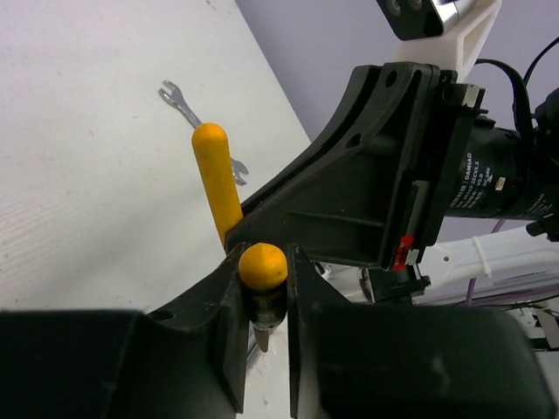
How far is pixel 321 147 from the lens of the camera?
0.178 metres

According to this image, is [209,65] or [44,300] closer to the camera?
[44,300]

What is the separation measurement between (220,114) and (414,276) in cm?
36.0

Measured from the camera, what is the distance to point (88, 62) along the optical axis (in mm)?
360

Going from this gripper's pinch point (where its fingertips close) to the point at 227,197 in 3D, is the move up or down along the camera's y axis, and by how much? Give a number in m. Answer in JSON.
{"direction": "up", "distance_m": 0.024}

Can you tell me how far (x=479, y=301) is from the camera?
663 millimetres

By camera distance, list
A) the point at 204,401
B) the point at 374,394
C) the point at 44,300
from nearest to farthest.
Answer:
the point at 374,394 → the point at 204,401 → the point at 44,300

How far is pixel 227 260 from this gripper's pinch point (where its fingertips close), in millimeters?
31

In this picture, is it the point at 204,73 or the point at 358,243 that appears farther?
the point at 204,73

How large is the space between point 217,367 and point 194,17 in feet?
1.999

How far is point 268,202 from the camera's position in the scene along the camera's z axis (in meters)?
0.166

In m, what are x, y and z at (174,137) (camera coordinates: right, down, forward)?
(-0.133, -0.095, 0.422)

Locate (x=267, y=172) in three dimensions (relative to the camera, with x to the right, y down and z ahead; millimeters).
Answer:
(-23, -69, 564)

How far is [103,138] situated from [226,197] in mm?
257

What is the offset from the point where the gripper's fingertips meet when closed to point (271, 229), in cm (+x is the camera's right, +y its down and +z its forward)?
(0.1, -0.9, 2.0)

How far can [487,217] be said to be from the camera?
19.9 cm

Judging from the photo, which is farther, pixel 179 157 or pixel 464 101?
pixel 179 157

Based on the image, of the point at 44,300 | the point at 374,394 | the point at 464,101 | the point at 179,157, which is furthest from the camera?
the point at 179,157

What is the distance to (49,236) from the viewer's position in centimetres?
27.5

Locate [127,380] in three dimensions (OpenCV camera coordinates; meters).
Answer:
(-0.017, 0.018, 0.037)

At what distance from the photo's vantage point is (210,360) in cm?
6.1

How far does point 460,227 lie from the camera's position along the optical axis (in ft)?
2.439

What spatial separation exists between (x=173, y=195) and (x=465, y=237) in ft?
2.106

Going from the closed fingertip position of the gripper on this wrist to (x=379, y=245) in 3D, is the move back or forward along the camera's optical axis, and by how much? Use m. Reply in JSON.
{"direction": "forward", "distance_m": 0.025}

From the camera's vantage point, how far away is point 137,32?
0.433 metres

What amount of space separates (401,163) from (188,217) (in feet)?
0.958

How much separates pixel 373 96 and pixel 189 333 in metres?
0.151
